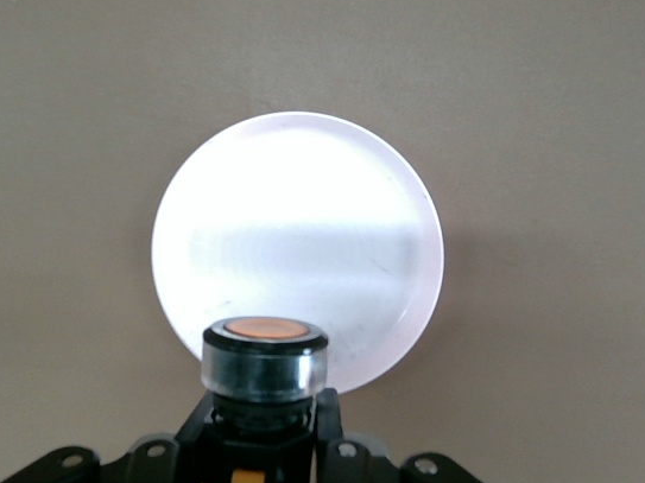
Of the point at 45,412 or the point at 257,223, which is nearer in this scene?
the point at 257,223

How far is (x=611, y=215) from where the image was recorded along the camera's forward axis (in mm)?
292

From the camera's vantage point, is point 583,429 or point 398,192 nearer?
point 398,192

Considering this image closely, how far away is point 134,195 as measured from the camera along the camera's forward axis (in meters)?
0.30

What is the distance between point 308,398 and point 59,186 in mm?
262

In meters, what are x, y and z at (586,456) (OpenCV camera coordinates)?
(0.181, 0.147, 0.318)

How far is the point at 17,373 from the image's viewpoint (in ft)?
1.08

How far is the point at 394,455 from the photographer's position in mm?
324

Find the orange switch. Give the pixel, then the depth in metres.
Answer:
(264, 362), 0.120 metres

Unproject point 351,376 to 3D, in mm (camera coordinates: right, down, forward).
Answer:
(19, 90, 304)

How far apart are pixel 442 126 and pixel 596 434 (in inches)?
9.17

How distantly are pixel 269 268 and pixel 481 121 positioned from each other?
0.16 m

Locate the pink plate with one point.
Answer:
(298, 237)

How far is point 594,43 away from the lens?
0.28m

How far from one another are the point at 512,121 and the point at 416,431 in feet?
0.70

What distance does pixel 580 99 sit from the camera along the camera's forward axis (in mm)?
282

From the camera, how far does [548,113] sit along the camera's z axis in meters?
0.28

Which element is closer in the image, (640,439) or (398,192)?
(398,192)

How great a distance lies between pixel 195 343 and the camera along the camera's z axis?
304mm
